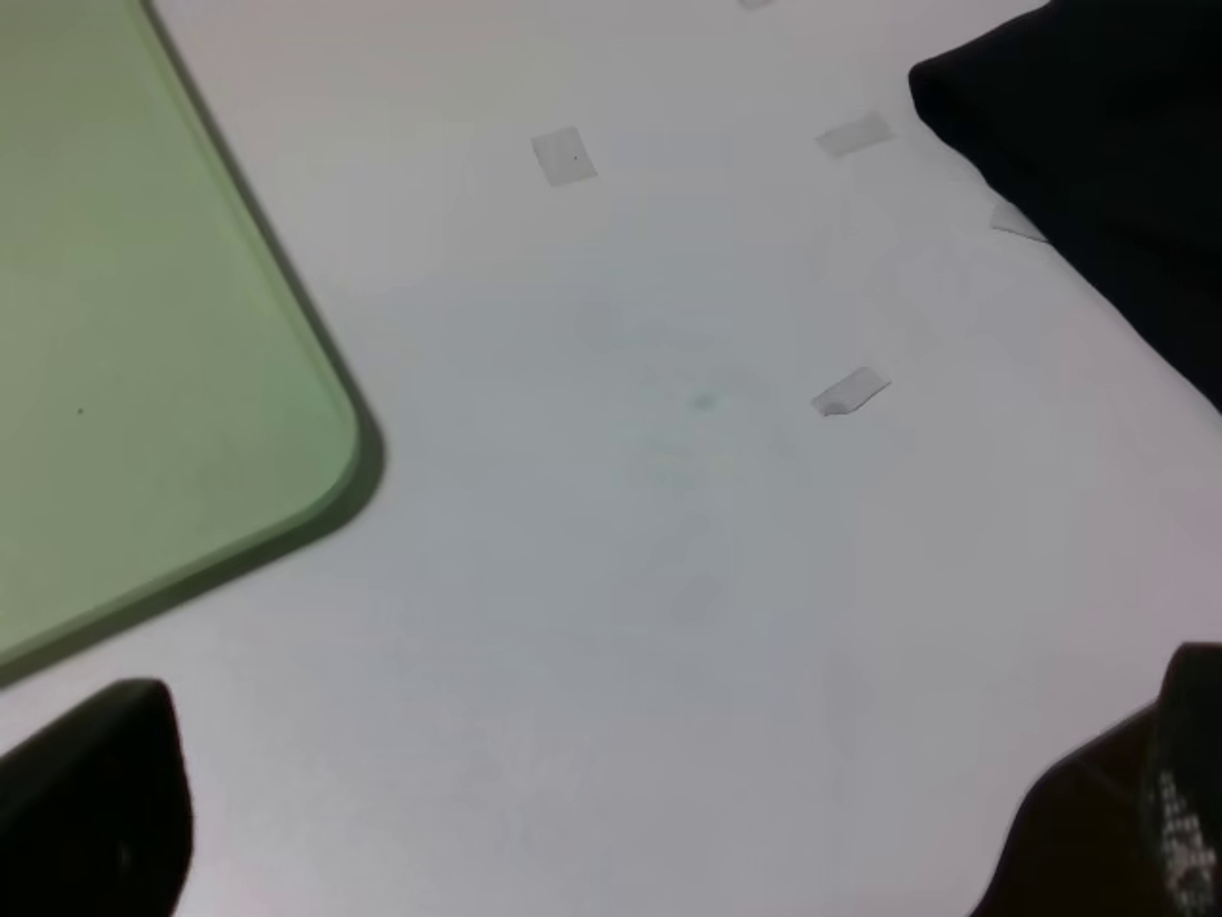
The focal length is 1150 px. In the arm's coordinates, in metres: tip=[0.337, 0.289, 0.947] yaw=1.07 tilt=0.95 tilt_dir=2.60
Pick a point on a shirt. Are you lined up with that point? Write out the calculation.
Shirt: at (1087, 134)
Spot straight below the gripper: below the picture
Error right in the picture ≈ 0.192 m
Error up in the picture ≈ 0.307 m
Picture right, in the arm's axes = (cos(yaw), sin(yaw)) = (cos(1.07), sin(1.07)) = (0.480, 0.877)
Picture up, in the arm's axes = (-sin(yaw), cos(yaw)) = (-0.877, 0.480)
Move = error right × picture right + error up × picture up = 0.192 × (0.480, 0.877) + 0.307 × (-0.877, 0.480) = (-0.177, 0.316) m
New position = tip + move = (0.337, 0.289) + (-0.177, 0.316) = (0.160, 0.605) m
Distance to move = √((-0.177)² + 0.316²) = 0.362 m
Lined up (within 0.02 m)? 0.362 ≥ 0.02, so no
